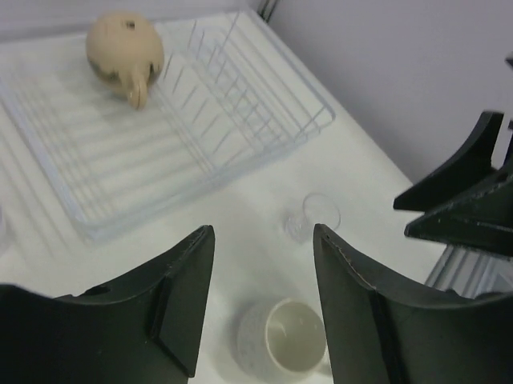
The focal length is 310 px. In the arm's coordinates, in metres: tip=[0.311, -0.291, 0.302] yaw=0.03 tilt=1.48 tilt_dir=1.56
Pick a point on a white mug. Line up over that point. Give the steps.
White mug: at (280, 336)
Spot straight below the gripper: (173, 334)
Error right in the picture ≈ 0.127 m
Error up in the picture ≈ 0.003 m
Picture right, in the arm's axes = (cos(yaw), sin(yaw)) = (cos(0.03), sin(0.03)) = (1.000, 0.030)
Picture up, in the arm's axes = (-sin(yaw), cos(yaw)) = (-0.030, 1.000)
Move = error right · picture right + error up · picture up = 0.127 · (1.000, 0.030) + 0.003 · (-0.030, 1.000) = (0.127, 0.007) m
New position = tip + move = (0.311, -0.291) + (0.127, 0.007) = (0.438, -0.284) m
Distance to move = √(0.127² + 0.007²) = 0.127 m
Lined up already (within 0.02 m)? 0.127 ≥ 0.02, so no
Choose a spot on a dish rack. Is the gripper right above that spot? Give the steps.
Dish rack: at (221, 115)
Spot straight below the gripper: (173, 334)
Error right in the picture ≈ 0.023 m
Error up in the picture ≈ 0.359 m
Picture right, in the arm's axes = (cos(yaw), sin(yaw)) = (cos(0.03), sin(0.03)) = (1.000, 0.030)
Picture up, in the arm's axes = (-sin(yaw), cos(yaw)) = (-0.030, 1.000)
Move = error right · picture right + error up · picture up = 0.023 · (1.000, 0.030) + 0.359 · (-0.030, 1.000) = (0.012, 0.360) m
New position = tip + move = (0.311, -0.291) + (0.012, 0.360) = (0.323, 0.069) m
Distance to move = √(0.012² + 0.360²) = 0.360 m
Lined up (within 0.02 m)? 0.360 ≥ 0.02, so no
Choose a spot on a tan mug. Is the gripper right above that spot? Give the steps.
Tan mug: at (123, 43)
Spot straight below the gripper: (173, 334)
Error right in the picture ≈ -0.136 m
Error up in the picture ≈ 0.315 m
Picture right, in the arm's axes = (cos(yaw), sin(yaw)) = (cos(0.03), sin(0.03)) = (1.000, 0.030)
Picture up, in the arm's axes = (-sin(yaw), cos(yaw)) = (-0.030, 1.000)
Move = error right · picture right + error up · picture up = -0.136 · (1.000, 0.030) + 0.315 · (-0.030, 1.000) = (-0.145, 0.311) m
New position = tip + move = (0.311, -0.291) + (-0.145, 0.311) = (0.166, 0.020) m
Distance to move = √((-0.145)² + 0.311²) = 0.343 m
Lined up (within 0.02 m)? 0.343 ≥ 0.02, so no
